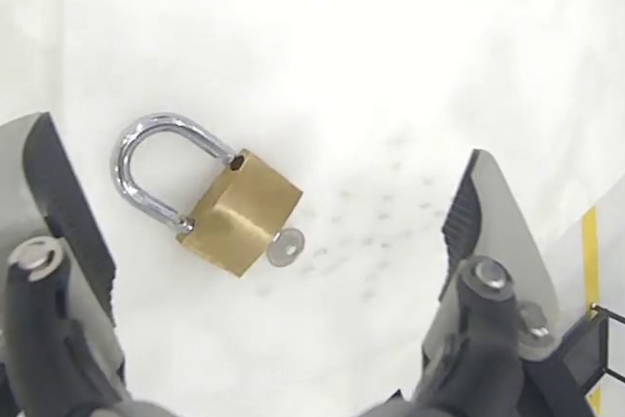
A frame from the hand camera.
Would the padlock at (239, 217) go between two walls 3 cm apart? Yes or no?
no
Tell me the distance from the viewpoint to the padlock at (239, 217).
6.9 in
